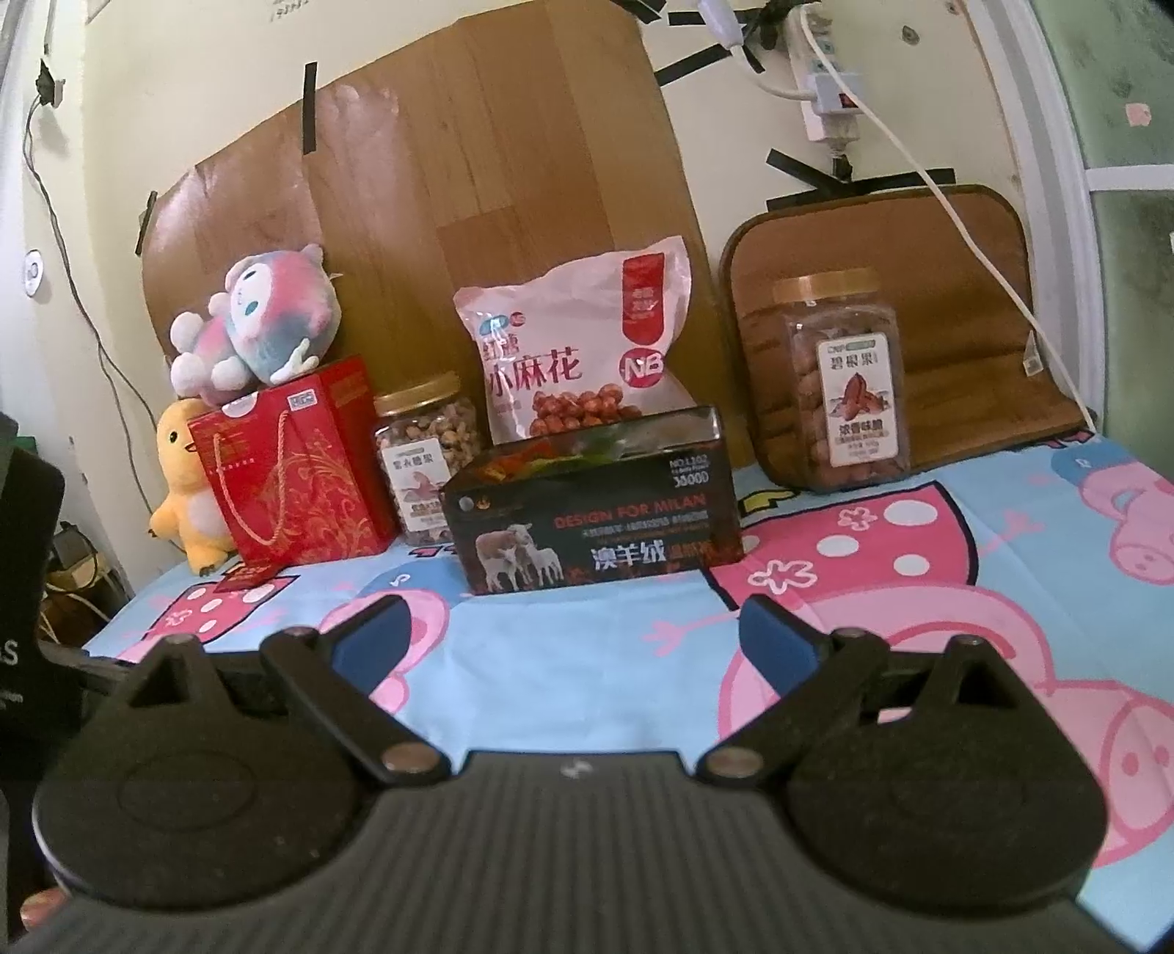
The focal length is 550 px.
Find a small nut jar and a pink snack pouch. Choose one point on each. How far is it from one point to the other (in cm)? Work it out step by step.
Small nut jar: at (425, 428), depth ≈ 48.8 cm
Pink snack pouch: at (572, 346), depth ≈ 48.9 cm
Difference in the image plane ≈ 15.4 cm
Depth difference = 48.9 - 48.8 = 0.1 cm
Distance = √(difference in the image plane² + depth difference²) = √(15.4² + 0.1²) = 15.4 cm
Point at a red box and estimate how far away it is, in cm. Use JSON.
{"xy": [295, 445], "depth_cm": 49.1}
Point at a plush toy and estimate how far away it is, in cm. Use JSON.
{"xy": [189, 514], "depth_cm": 55.4}
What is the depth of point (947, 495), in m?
0.329
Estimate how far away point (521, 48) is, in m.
0.437
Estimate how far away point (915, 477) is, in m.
0.370
